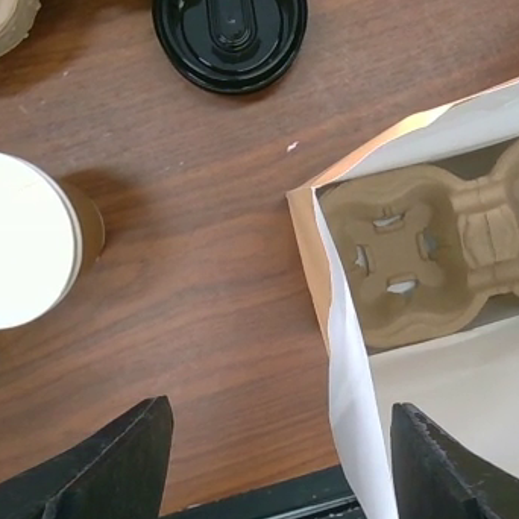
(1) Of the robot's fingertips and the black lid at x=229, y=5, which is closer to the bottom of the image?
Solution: The robot's fingertips
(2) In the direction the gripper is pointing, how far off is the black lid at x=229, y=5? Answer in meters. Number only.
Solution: 0.294
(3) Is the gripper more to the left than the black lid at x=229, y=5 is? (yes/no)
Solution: No
